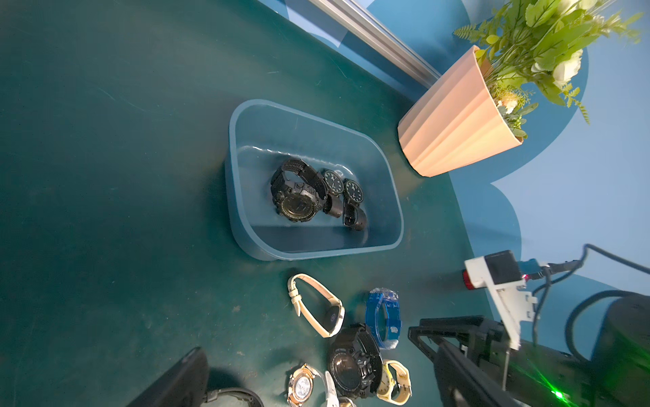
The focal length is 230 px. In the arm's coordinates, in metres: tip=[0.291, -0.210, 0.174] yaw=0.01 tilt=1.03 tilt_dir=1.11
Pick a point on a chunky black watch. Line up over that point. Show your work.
Chunky black watch: pixel (355, 363)
Going straight down, the gripper lands at: (219, 327)
Error right in the picture ≈ 0.134 m
Error up in the picture ≈ -0.035 m
Picture right, in the arm's axes = (cos(yaw), sin(yaw)) = (cos(0.01), sin(0.01)) = (1.000, 0.010)
Picture up, in the arm's axes = (-sin(yaw), cos(yaw)) = (-0.010, 1.000)
Move = error right × picture right + error up × picture up = 0.134 × (1.000, 0.010) + (-0.035) × (-0.010, 1.000) = (0.134, -0.034) m
New position = tip + move = (0.291, -0.210) + (0.134, -0.034) = (0.425, -0.244) m
Distance to move = √(0.134² + (-0.034)²) = 0.138 m
Already lined up (within 0.02 m)? 0.138 ≥ 0.02, so no
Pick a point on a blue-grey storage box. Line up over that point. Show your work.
Blue-grey storage box: pixel (274, 133)
Going straight down, the gripper lands at: (219, 327)
Error right in the picture ≈ 0.024 m
Error up in the picture ≈ 0.204 m
Picture right, in the arm's axes = (cos(yaw), sin(yaw)) = (cos(0.01), sin(0.01)) = (1.000, 0.010)
Picture up, in the arm's axes = (-sin(yaw), cos(yaw)) = (-0.010, 1.000)
Move = error right × picture right + error up × picture up = 0.024 × (1.000, 0.010) + 0.204 × (-0.010, 1.000) = (0.022, 0.204) m
New position = tip + move = (0.291, -0.210) + (0.022, 0.204) = (0.313, -0.006) m
Distance to move = √(0.022² + 0.204²) = 0.205 m
Already lined up (within 0.02 m)? 0.205 ≥ 0.02, so no
